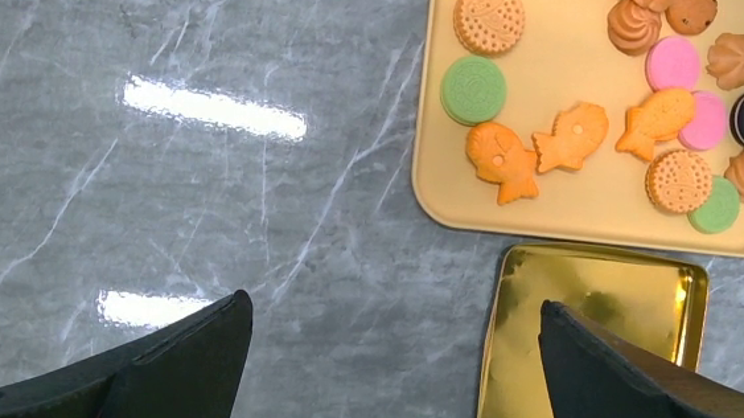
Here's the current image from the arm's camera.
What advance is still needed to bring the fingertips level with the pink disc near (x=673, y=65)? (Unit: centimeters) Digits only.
26.7
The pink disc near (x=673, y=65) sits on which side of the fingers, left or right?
right
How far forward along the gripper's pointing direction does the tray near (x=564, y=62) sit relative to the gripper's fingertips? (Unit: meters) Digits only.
0.254
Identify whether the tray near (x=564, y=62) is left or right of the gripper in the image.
right
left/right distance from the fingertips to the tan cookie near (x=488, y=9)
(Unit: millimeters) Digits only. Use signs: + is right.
+51
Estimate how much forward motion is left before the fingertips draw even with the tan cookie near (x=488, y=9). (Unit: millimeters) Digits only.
255
